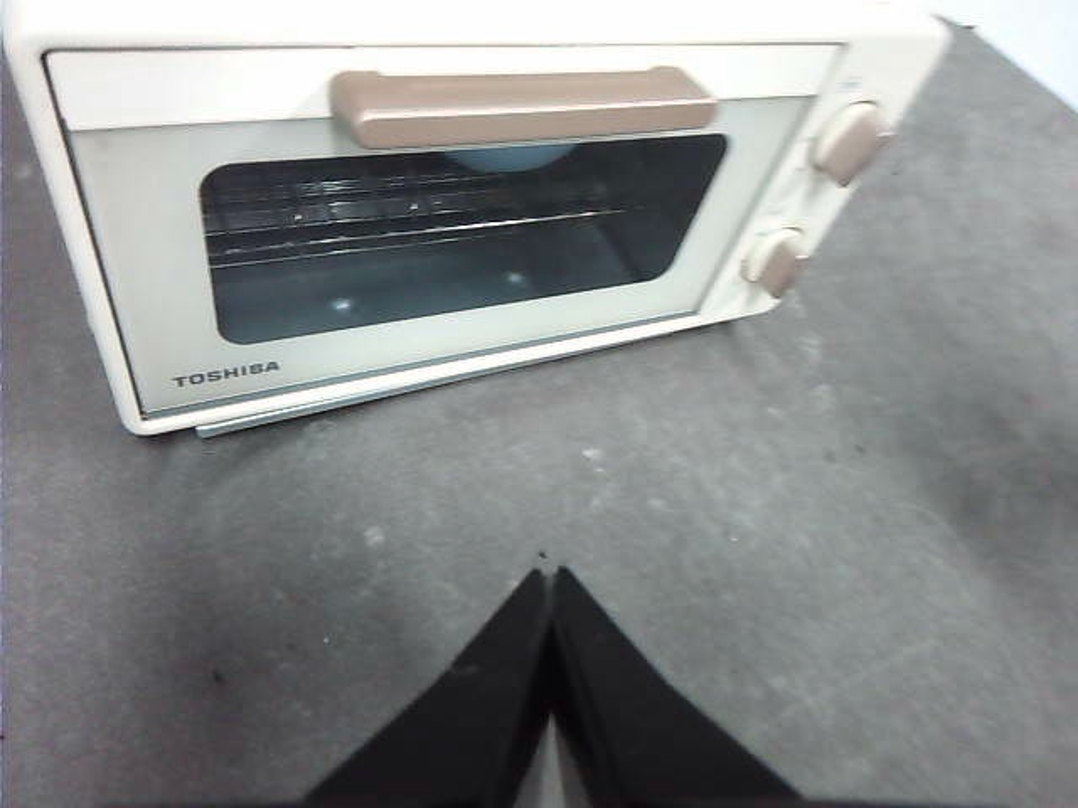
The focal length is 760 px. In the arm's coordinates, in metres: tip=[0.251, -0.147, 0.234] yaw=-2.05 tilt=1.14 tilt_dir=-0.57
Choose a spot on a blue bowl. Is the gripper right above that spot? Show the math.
Blue bowl: pixel (506, 160)
Spot straight below the gripper: below the picture
Error right in the picture ≈ -0.011 m
Error up in the picture ≈ 0.215 m
Picture right, in the arm's axes = (cos(yaw), sin(yaw)) = (cos(-2.05), sin(-2.05)) = (-0.461, -0.887)
Picture up, in the arm's axes = (-sin(yaw), cos(yaw)) = (0.887, -0.461)
Move = error right × picture right + error up × picture up = -0.011 × (-0.461, -0.887) + 0.215 × (0.887, -0.461) = (0.196, -0.089) m
Goal = tip + move = (0.251, -0.147) + (0.196, -0.089) = (0.447, -0.236) m
Length of the move = √(0.196² + (-0.089)²) = 0.215 m
Lined up (within 0.02 m)? 0.215 ≥ 0.02, so no
